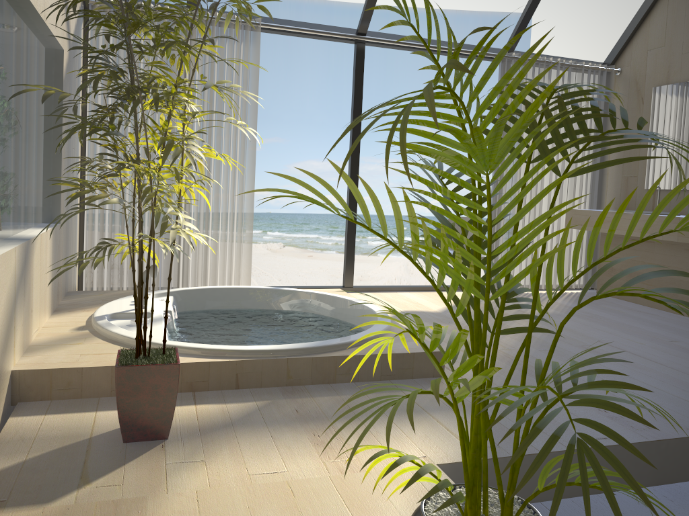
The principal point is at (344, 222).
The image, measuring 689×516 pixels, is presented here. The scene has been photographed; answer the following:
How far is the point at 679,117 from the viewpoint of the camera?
15.8 ft

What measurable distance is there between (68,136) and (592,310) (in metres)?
4.14

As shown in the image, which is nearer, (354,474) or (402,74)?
(354,474)

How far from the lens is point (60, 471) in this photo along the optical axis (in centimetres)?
175

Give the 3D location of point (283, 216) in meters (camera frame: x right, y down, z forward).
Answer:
(-1.55, -0.14, 15.17)

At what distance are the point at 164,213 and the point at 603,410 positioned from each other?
1.92 m

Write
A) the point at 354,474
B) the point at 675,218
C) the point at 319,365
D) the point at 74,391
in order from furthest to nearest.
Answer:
the point at 675,218 → the point at 319,365 → the point at 74,391 → the point at 354,474

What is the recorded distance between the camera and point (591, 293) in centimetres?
547

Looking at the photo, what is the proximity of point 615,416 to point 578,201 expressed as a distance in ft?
11.1

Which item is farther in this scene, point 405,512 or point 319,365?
point 319,365

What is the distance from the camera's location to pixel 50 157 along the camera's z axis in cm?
327

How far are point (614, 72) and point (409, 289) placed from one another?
2.78 m

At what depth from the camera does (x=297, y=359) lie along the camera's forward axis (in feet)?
8.47

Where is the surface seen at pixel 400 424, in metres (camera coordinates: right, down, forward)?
(0.21, 0.75, 2.22)

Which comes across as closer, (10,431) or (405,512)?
(405,512)

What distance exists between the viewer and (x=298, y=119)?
15.1 metres

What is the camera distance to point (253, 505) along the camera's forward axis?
1616 mm

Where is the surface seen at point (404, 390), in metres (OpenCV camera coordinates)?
(0.11, 0.31, 1.09)

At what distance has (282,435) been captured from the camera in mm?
2078

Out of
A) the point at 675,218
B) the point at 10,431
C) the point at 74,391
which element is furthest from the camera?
the point at 675,218

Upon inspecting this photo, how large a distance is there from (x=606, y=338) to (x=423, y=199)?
9.93 feet

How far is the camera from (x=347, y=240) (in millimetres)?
4932

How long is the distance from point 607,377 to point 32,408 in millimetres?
2551
